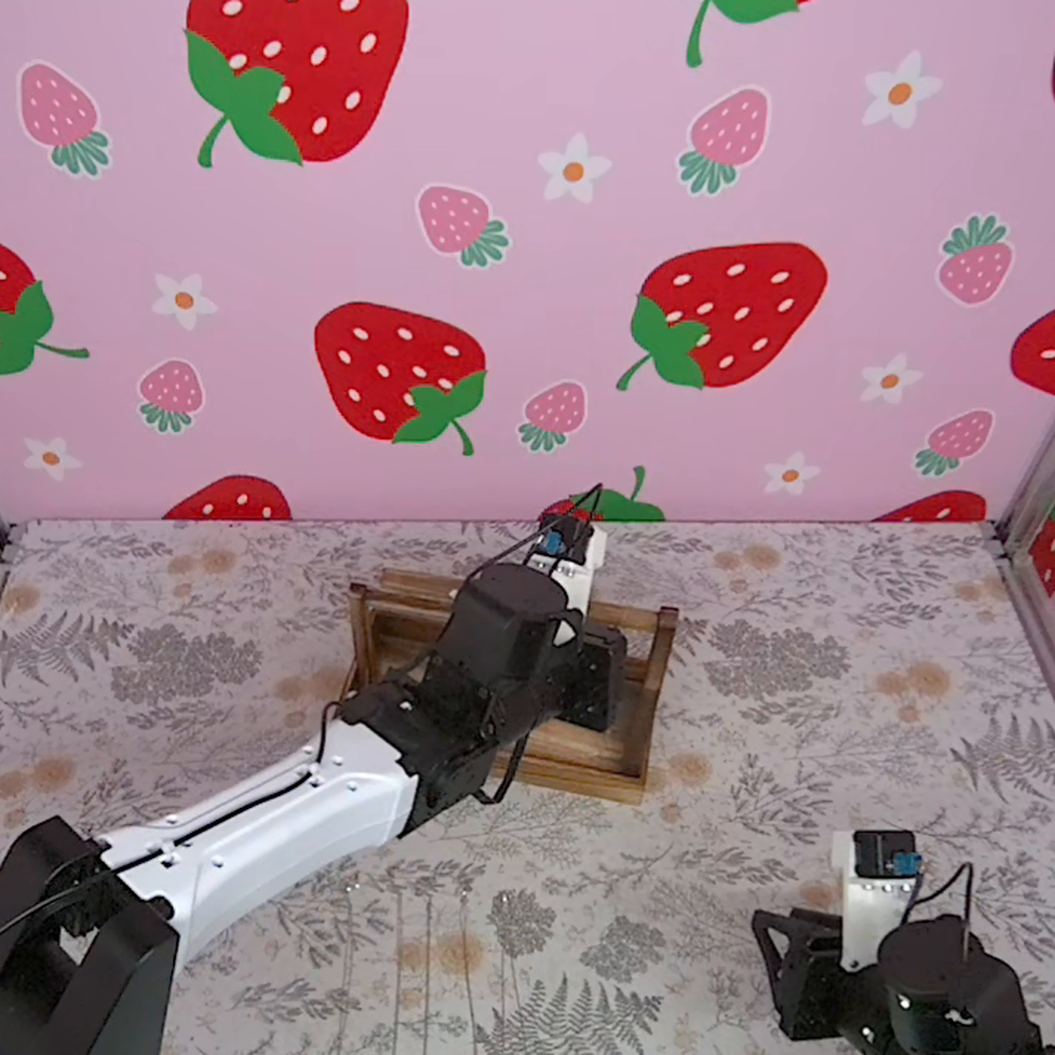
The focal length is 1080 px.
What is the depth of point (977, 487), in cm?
123.9
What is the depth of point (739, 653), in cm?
113.2
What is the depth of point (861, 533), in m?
1.24
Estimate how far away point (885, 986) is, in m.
0.60
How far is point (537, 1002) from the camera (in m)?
0.89
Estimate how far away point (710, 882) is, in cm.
96.6
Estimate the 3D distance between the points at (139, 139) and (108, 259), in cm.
12.5
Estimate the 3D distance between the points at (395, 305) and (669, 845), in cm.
58.1
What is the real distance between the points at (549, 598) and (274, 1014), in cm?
45.6
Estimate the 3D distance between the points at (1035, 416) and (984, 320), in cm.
15.1
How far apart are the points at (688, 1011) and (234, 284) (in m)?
0.78
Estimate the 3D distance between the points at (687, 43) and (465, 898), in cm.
74.1
